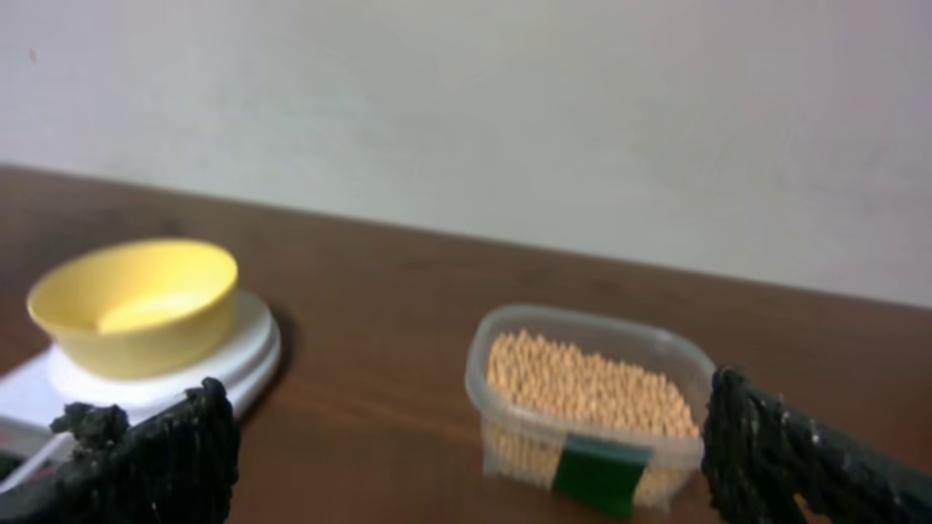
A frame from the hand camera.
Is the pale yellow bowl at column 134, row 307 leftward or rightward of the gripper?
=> Left.
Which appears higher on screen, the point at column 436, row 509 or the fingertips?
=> The fingertips.
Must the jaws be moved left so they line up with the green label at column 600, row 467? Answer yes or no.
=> No.
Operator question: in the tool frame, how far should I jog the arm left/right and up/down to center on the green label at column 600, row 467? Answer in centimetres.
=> Right: 8 cm; down: 15 cm.
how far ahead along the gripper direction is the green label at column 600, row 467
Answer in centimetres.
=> 12 cm.
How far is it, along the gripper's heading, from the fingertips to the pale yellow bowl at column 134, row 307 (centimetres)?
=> 23 cm.
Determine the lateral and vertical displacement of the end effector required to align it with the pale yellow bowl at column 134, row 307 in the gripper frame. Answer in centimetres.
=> Left: 25 cm; down: 11 cm.
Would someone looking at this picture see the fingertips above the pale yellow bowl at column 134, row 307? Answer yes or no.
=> No.
